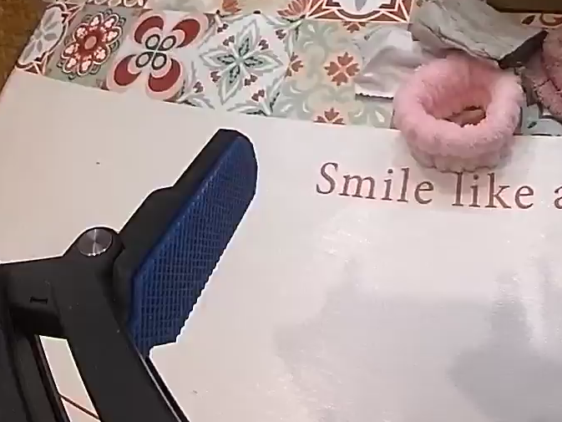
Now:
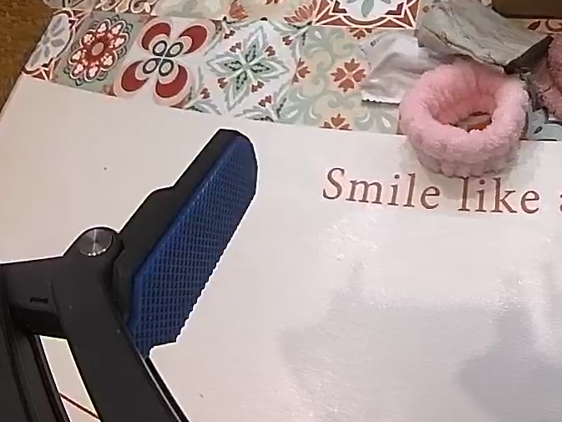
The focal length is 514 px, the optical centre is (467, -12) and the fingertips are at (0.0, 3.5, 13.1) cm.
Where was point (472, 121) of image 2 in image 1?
[466, 116]
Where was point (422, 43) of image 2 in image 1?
[415, 37]
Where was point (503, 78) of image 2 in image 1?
[497, 72]
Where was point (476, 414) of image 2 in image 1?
[471, 410]
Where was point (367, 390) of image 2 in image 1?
[362, 387]
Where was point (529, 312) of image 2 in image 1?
[523, 308]
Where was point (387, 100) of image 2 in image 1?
[380, 94]
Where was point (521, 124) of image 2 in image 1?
[515, 119]
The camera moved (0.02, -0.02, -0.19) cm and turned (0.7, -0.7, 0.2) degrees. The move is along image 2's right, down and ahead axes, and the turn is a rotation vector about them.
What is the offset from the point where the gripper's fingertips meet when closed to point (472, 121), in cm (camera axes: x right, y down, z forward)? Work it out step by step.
Match in image 1: (466, 116)
Lens distortion: small
Corrected for the turn = (466, 116) rotated by (-0.7, 0.7, -0.2) degrees = (473, 123)
Shift in y = 123 - 121 = 2 px, too small to triangulate
Estimated depth ~ 35.9 cm
Right of the camera ~ 0.4 cm
Down from the camera ~ 9.5 cm
From the fingertips = (right, down, depth) - fingertips = (0.4, 9.5, 35.9) - (0.0, 3.5, 13.1) = (0.4, 6.0, 22.8) cm
Would closing now pinch that exact spot? no
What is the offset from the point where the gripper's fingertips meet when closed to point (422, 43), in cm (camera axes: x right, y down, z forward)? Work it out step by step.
Match in image 1: (415, 37)
Lens distortion: small
Corrected for the turn = (415, 37) rotated by (-0.7, 0.7, -0.2) degrees = (421, 43)
Shift in x = 421 - 422 = -1 px, too small to triangulate
Estimated depth ~ 34.6 cm
Right of the camera = (x - centre x) * depth / focal length = (422 - 467) * 34.6 / 514 = -3.0 cm
Down from the camera = (y - centre y) * depth / focal length = (43 - (-12)) * 34.6 / 514 = 3.7 cm
From the fingertips = (right, down, depth) - fingertips = (-3.0, 3.7, 34.6) - (0.0, 3.5, 13.1) = (-3.0, 0.2, 21.5) cm
Would closing now pinch that exact spot? no
